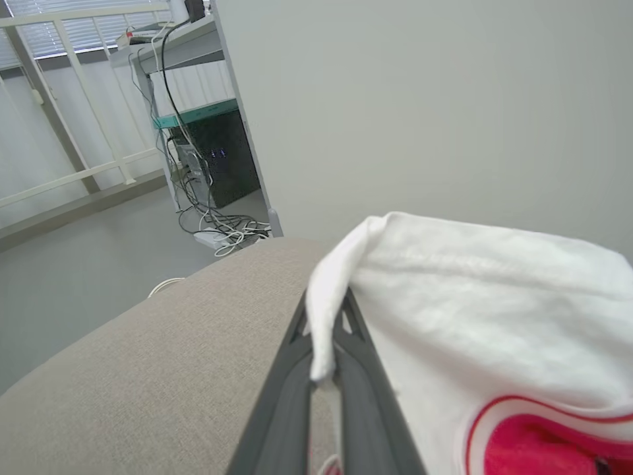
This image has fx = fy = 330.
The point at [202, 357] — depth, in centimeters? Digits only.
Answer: 32.5
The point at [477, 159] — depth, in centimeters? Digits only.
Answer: 52.4
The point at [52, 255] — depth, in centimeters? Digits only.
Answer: 168.3
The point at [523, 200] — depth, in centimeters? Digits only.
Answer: 50.1
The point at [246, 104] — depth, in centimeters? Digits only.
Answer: 84.8
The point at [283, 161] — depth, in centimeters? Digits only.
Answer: 86.3
